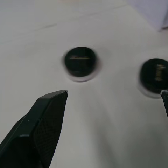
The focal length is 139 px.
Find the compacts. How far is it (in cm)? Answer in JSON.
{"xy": [81, 63], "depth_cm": 21.2}
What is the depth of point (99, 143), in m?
0.164
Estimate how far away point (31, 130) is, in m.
0.056
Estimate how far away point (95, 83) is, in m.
0.217
